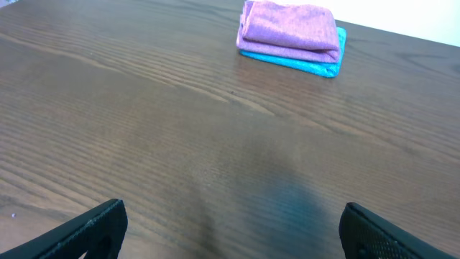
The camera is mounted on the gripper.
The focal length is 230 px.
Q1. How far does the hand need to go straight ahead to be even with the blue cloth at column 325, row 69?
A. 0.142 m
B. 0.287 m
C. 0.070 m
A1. B.

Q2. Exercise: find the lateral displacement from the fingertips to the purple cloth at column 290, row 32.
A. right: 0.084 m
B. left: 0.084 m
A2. A.

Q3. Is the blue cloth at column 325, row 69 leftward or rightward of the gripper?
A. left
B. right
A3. B.

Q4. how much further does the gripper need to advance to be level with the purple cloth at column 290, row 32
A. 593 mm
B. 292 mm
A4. B.

